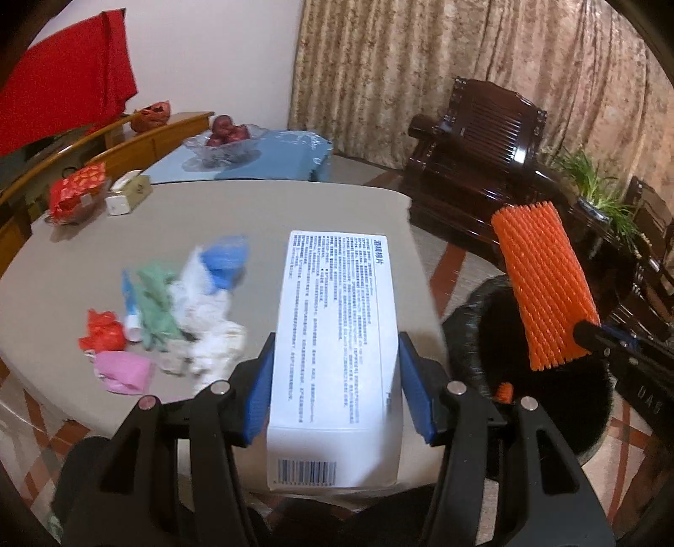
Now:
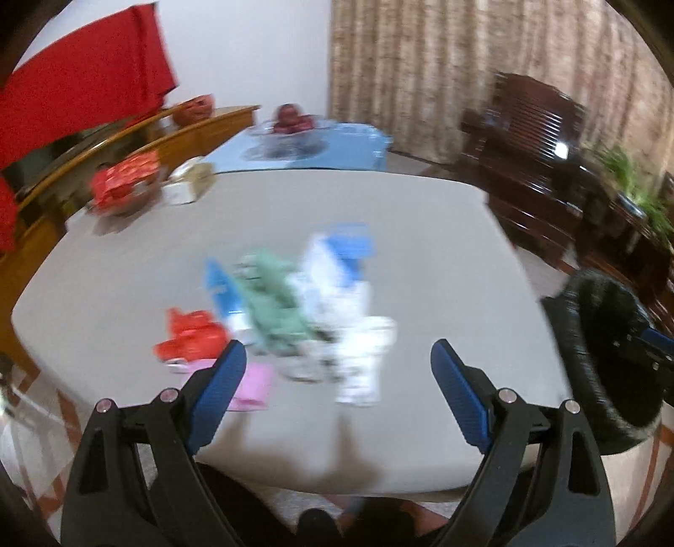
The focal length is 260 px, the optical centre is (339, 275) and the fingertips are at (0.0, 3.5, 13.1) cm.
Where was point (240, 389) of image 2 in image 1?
[124, 375]
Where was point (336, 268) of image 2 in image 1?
[205, 277]
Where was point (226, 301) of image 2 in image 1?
[129, 305]
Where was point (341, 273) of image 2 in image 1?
[207, 282]
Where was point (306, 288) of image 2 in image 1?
[180, 295]
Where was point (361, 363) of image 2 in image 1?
[210, 363]
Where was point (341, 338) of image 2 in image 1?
[199, 340]
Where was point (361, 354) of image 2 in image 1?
[210, 354]
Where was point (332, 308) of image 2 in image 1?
[192, 313]
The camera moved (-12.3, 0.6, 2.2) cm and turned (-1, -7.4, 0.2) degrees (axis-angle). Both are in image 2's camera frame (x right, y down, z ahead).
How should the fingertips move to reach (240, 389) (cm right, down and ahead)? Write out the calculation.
Same point in image 1: (124, 375)
Lens distortion: too large to triangulate
Depth ≈ 21.0 cm
Right of the camera ≈ -9.1 cm
Down from the camera ≈ 10.4 cm
Offset = (right, down, depth) - fingertips = (-9.1, 10.4, 21.0) - (0.0, 3.5, 13.1) = (-9.1, 6.9, 7.9) cm
Would the fingertips close on that exact spot? no
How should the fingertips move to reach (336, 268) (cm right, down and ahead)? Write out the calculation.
Same point in image 1: (205, 277)
Lens distortion: too large to triangulate
Depth ≈ 28.1 cm
Right of the camera = (x - centre x) × depth / focal length = (336 - 339) × 28.1 / 260 = -0.3 cm
Down from the camera = (y - centre y) × depth / focal length = (268 - 275) × 28.1 / 260 = -0.8 cm
Offset = (right, down, depth) - fingertips = (-0.3, -0.8, 28.1) - (0.0, 3.5, 13.1) = (-0.3, -4.3, 15.0) cm
Would the fingertips close on that exact spot? no
